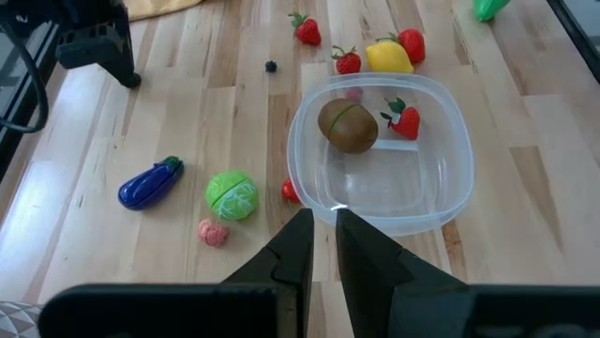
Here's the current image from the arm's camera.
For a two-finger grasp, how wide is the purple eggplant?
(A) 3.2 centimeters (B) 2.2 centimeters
A

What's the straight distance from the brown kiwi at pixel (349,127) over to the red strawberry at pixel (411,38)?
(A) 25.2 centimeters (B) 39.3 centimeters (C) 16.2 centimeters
C

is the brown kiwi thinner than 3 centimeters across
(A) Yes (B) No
B

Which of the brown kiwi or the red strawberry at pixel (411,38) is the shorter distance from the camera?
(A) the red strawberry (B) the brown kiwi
B

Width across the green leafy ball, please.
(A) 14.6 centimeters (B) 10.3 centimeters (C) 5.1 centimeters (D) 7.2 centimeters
C

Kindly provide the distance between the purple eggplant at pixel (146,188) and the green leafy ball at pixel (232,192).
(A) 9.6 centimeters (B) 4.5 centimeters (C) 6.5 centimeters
A

